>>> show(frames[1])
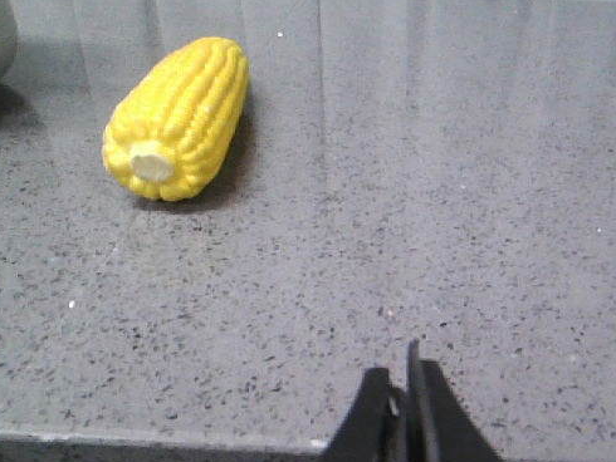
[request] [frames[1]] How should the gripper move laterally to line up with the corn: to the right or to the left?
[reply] Left
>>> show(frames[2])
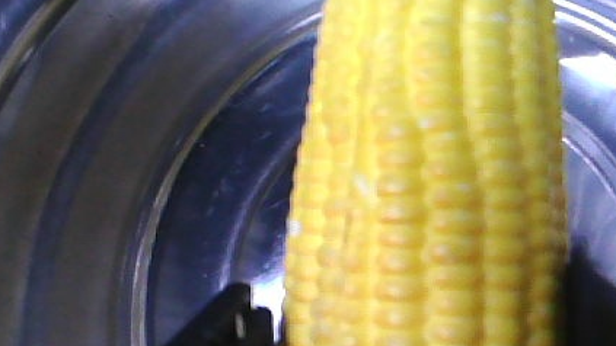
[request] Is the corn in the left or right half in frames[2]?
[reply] Right
